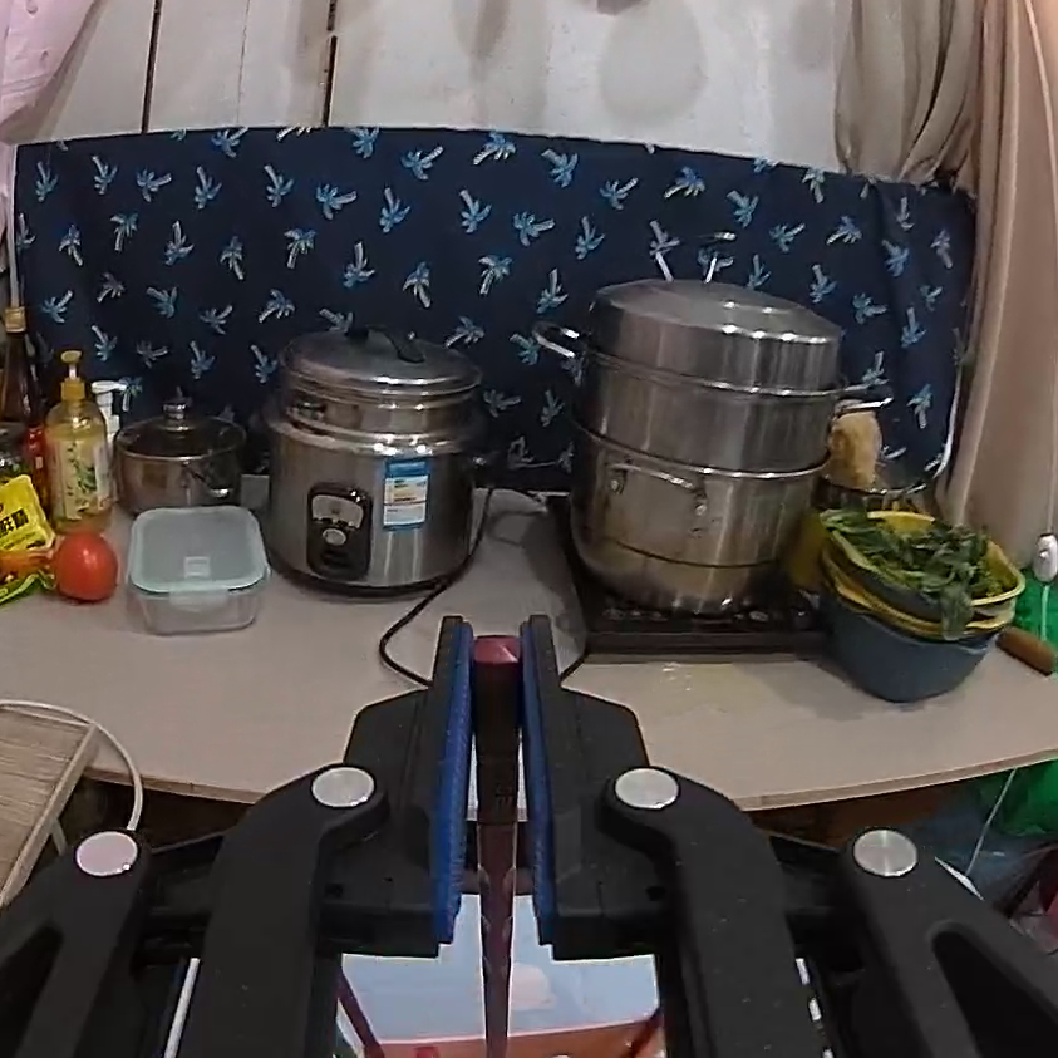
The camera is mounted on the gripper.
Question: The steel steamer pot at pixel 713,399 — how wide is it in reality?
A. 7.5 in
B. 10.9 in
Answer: B

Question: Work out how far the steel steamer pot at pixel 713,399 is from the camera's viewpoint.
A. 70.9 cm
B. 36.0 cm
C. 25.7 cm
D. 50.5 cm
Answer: A

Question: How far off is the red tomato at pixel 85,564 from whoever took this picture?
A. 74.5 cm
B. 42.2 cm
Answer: A

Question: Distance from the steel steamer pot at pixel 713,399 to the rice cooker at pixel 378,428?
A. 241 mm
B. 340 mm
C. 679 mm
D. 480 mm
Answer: B

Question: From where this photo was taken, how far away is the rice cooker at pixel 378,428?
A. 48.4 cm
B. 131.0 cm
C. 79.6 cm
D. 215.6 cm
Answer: C

